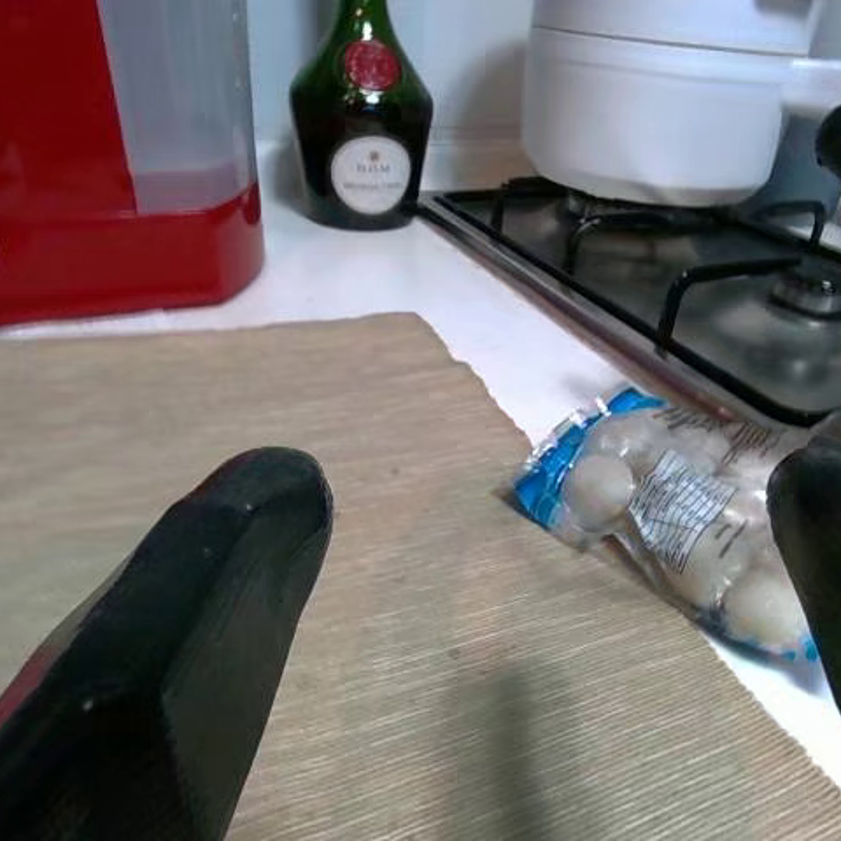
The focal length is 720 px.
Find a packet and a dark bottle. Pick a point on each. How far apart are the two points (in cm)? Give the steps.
Packet: pixel (650, 473), depth: about 24.6 cm
Dark bottle: pixel (363, 106), depth: about 48.1 cm
Difference across the image: about 27.2 cm
Depth difference = 48.1 - 24.6 = 23.5 cm
Straight-line distance = sqrt(difference across the image^2 + depth difference^2) = sqrt(27.2^2 + 23.5^2) = 35.9 cm
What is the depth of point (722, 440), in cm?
26.3
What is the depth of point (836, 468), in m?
0.090
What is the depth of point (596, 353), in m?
0.375
